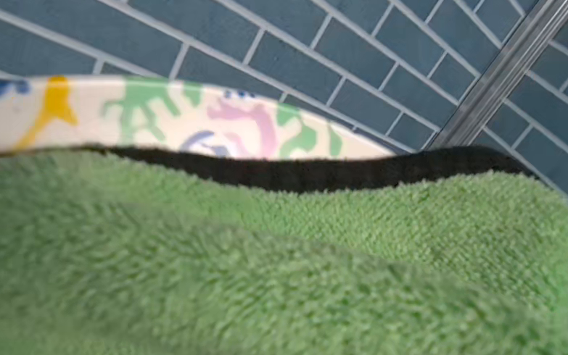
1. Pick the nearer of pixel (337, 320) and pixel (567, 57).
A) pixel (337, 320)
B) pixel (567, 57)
A) pixel (337, 320)
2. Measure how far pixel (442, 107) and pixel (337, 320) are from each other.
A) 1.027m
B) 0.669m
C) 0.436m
B) 0.669m
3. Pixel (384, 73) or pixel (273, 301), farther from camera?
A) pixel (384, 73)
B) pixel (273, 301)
A) pixel (384, 73)
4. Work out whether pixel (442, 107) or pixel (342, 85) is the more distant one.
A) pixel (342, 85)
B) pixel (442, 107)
B) pixel (442, 107)
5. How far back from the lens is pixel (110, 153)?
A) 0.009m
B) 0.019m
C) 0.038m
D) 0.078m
D) 0.078m
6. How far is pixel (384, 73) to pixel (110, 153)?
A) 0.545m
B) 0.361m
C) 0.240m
A) 0.545m
